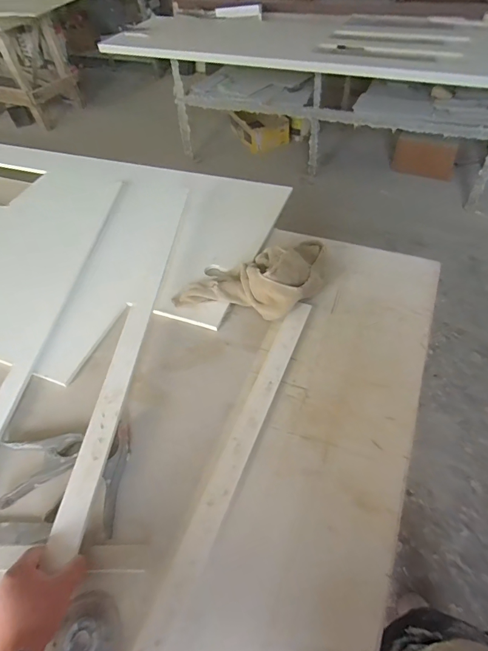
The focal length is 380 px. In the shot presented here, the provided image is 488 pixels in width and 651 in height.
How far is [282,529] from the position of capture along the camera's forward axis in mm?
552

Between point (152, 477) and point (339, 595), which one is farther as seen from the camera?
point (152, 477)

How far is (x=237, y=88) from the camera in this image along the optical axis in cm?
253.8

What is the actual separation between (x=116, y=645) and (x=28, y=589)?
0.142m

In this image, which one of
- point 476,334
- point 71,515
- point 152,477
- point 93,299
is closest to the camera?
point 71,515

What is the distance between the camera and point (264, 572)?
0.520 meters

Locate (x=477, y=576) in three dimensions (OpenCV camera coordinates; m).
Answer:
(0.748, 0.805, 1.230)

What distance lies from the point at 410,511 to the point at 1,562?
4.290 ft

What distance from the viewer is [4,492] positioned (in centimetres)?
60.0

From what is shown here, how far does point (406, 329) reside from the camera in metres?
0.730

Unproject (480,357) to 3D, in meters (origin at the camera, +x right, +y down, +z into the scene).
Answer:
(1.082, 0.149, 1.756)

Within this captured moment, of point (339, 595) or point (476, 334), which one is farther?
point (476, 334)

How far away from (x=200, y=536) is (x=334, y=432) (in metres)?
0.257

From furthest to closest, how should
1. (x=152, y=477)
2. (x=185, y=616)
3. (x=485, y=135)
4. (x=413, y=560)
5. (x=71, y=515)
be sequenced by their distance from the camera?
1. (x=485, y=135)
2. (x=413, y=560)
3. (x=152, y=477)
4. (x=71, y=515)
5. (x=185, y=616)

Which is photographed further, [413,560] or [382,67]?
[382,67]

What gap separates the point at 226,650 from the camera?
466mm

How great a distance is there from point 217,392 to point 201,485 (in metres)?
0.166

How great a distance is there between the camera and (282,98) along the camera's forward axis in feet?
8.105

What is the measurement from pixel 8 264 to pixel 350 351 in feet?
2.972

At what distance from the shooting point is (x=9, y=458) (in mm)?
632

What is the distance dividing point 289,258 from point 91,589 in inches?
24.39

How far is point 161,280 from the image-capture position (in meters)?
0.797

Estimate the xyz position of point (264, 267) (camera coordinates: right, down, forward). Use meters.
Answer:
(0.042, -0.117, 0.774)
